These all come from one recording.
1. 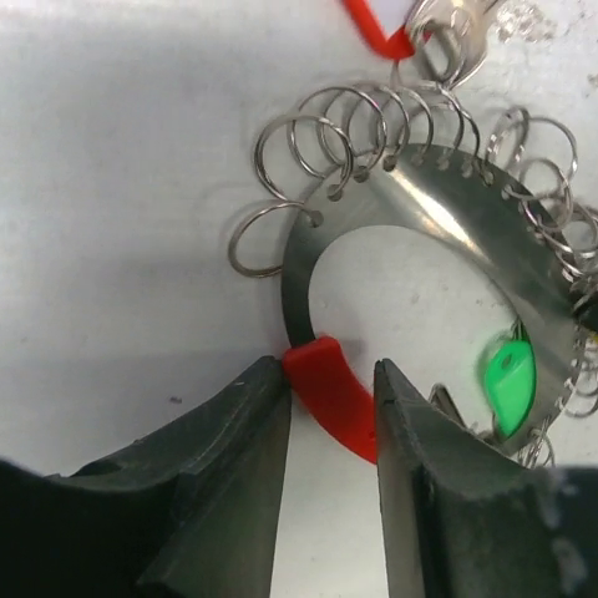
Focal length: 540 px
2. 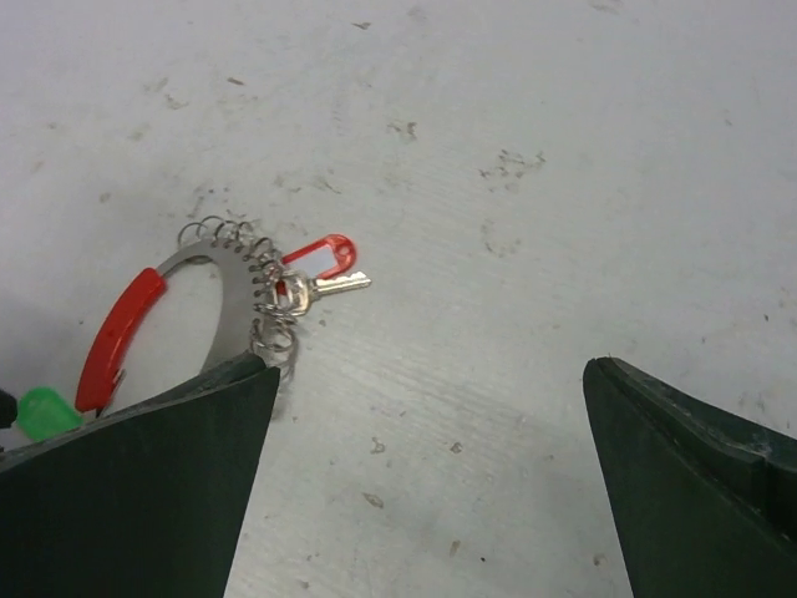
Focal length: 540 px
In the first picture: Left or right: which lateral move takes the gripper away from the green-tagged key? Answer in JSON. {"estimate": "left"}
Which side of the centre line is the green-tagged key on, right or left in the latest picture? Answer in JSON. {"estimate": "left"}
